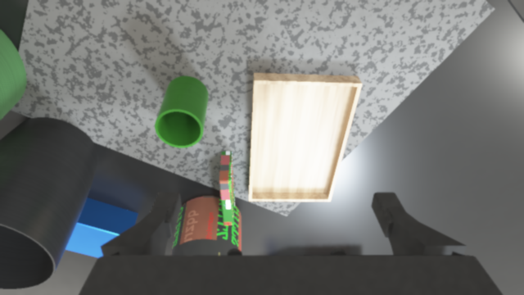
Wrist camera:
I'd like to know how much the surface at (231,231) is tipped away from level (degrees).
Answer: 90 degrees
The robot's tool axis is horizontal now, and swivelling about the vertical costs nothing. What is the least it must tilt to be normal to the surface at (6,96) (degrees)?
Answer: 0 degrees
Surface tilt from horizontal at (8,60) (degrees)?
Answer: 90 degrees
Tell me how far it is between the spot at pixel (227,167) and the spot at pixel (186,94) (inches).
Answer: 3.5in
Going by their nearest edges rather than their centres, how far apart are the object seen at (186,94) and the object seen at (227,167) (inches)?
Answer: 2.1in
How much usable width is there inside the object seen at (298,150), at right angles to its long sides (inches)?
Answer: 3.4in
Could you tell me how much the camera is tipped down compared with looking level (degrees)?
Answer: 51 degrees
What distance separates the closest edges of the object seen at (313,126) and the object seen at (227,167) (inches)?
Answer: 0.6in
